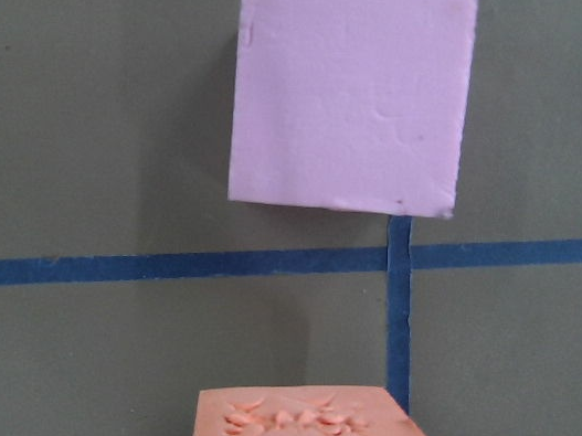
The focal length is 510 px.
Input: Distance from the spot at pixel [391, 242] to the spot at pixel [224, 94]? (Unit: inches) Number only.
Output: 3.4
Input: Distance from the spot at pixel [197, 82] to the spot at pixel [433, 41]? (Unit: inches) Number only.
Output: 3.5
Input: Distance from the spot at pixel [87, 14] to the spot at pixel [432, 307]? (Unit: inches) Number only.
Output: 6.8
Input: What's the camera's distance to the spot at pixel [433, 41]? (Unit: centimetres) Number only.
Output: 14.0
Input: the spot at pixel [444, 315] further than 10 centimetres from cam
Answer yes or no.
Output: Yes
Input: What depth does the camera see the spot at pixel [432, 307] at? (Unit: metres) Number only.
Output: 0.210
